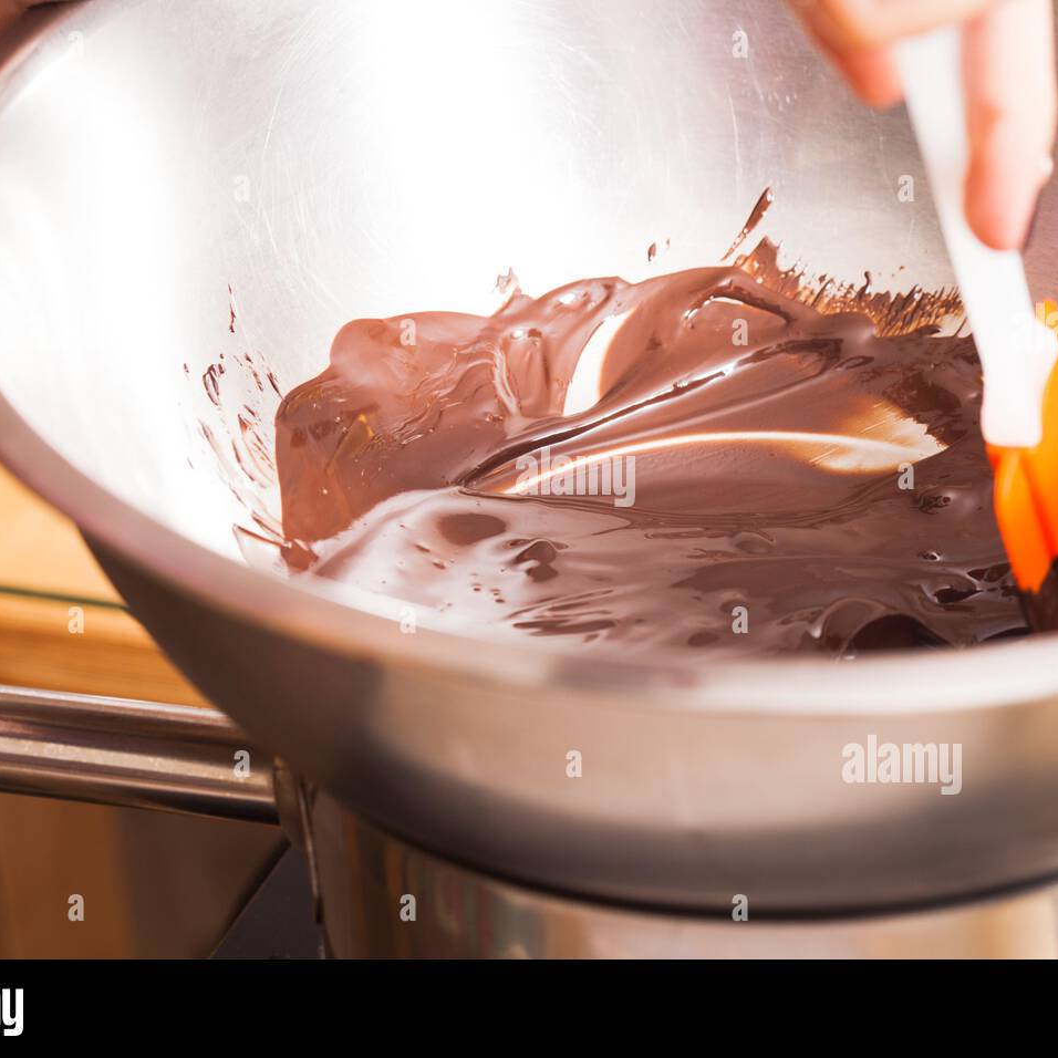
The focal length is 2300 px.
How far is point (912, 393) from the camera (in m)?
0.604
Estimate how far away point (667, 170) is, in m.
0.592
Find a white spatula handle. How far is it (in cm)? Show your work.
Position in the image: (968, 255)
Edges: (920, 37), (1031, 445)
Span in the image = √((1031 - 920)² + (445 - 37)²) = 423 px
True span ≈ 9.4 cm
Distance from the camera = focal length × true span / span in the image = 2300 × 9.4 / 423 = 51.1 cm
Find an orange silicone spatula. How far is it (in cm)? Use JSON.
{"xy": [1005, 339], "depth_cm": 51.1}
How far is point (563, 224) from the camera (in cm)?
59.0
